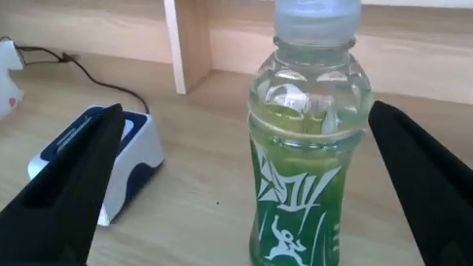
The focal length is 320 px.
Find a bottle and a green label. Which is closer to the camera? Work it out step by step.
Bottle: pixel (309, 97), depth ≈ 14.5 cm
Green label: pixel (299, 183), depth ≈ 17.3 cm
Comparison: 14.5 < 17.3
Answer: bottle
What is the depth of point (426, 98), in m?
0.465
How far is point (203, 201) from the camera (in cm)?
33.9
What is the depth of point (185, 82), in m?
0.529
